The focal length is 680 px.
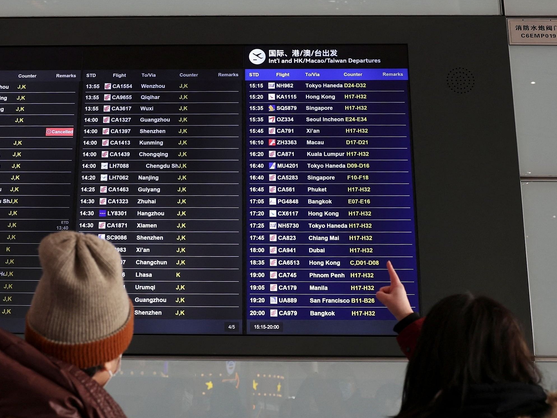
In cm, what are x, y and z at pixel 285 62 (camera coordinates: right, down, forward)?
(2, -55, 260)

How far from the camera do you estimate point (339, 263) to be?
242 cm

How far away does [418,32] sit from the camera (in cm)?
267

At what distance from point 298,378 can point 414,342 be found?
0.59m

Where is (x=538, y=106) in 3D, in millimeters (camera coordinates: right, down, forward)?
(957, -380, 2668)

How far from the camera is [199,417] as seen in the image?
231 centimetres

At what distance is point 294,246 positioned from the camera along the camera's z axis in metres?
2.43

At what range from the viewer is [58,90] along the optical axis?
250 cm

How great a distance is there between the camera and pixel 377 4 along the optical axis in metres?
2.73

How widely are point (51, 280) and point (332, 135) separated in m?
1.48

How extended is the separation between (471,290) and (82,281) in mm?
1574

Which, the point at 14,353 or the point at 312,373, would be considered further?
the point at 312,373

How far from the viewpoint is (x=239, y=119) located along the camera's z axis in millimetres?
2523

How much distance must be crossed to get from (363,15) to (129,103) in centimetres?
95

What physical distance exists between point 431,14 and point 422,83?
0.32 metres

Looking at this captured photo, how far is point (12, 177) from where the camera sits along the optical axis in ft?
7.88

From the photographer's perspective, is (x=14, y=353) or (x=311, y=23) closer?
(x=14, y=353)

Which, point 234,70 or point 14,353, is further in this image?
point 234,70

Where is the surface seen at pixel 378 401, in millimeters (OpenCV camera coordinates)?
(340, 658, 2390)

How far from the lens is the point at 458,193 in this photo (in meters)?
2.52

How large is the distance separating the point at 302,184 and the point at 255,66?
49 centimetres
